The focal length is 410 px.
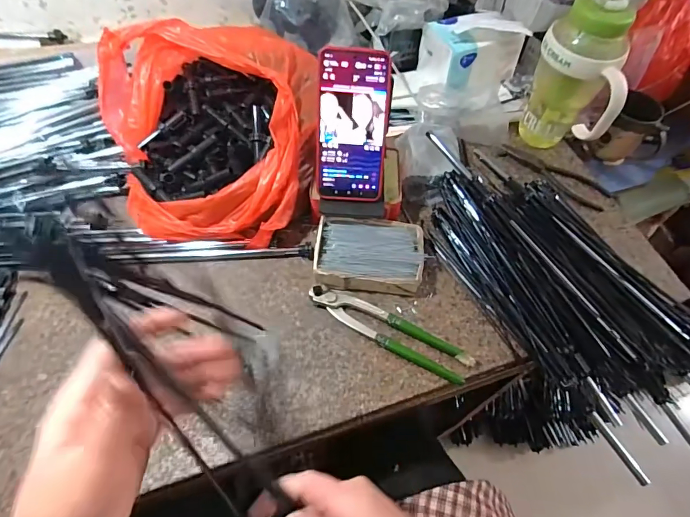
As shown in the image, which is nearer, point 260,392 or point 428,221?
point 260,392

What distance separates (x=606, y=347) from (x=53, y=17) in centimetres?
87.5

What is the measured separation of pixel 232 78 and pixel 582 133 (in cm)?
49.2

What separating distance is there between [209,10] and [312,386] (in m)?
0.619

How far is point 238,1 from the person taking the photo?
0.681 meters

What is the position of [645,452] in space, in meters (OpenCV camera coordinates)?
(0.891, 0.576, 1.153)

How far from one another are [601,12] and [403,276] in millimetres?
396

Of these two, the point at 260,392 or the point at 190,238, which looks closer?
the point at 260,392

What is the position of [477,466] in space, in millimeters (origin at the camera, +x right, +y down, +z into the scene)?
(371, 580, 1119)

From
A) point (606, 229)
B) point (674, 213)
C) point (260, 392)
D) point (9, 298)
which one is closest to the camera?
point (260, 392)

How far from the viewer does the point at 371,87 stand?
439mm

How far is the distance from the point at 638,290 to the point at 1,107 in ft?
2.843

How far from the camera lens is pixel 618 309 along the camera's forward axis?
453 millimetres

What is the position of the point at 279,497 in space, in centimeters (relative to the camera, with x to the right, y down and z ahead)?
(-4.1, 15.3, 26.6)

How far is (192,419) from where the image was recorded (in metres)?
0.423

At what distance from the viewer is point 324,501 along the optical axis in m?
0.258

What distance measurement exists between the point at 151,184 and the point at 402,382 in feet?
1.220

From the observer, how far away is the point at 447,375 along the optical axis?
445 mm

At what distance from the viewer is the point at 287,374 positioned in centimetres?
44.9

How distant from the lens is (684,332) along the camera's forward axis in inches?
17.53

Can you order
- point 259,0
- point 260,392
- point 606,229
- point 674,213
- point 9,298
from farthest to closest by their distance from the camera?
1. point 674,213
2. point 259,0
3. point 606,229
4. point 9,298
5. point 260,392

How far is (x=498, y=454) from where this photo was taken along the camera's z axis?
1115 millimetres

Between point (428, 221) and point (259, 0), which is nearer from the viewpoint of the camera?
point (428, 221)
